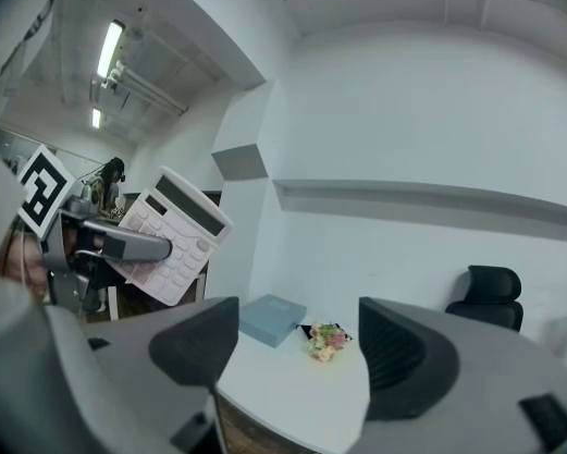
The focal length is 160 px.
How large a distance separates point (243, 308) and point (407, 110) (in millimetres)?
1269

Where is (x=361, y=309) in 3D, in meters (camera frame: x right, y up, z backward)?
(0.047, -0.051, -0.089)

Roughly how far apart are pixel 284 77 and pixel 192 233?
144.4 cm

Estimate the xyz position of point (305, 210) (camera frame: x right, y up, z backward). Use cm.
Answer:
(13.2, 9.9, -98.7)

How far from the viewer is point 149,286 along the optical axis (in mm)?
172

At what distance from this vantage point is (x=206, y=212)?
0.19 meters

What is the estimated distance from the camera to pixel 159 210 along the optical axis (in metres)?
0.17

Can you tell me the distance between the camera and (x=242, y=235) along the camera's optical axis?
956mm

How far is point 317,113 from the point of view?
0.85 meters

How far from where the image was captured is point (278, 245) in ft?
3.43

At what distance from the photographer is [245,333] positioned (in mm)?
593

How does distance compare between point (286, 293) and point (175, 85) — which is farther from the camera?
point (175, 85)

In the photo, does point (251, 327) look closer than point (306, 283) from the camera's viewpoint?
Yes

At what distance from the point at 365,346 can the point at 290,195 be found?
1.01m

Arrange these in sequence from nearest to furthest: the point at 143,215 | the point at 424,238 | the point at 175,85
the point at 143,215 < the point at 424,238 < the point at 175,85

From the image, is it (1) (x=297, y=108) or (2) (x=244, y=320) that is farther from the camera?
(1) (x=297, y=108)

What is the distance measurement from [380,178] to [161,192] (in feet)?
2.52

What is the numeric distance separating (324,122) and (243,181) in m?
0.62

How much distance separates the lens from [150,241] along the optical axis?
153 millimetres

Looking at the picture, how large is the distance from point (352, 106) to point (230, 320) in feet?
3.53

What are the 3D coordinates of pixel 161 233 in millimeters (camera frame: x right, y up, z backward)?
(-148, -10, -176)

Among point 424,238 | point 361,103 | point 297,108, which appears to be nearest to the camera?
point 424,238

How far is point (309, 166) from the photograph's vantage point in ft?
2.72
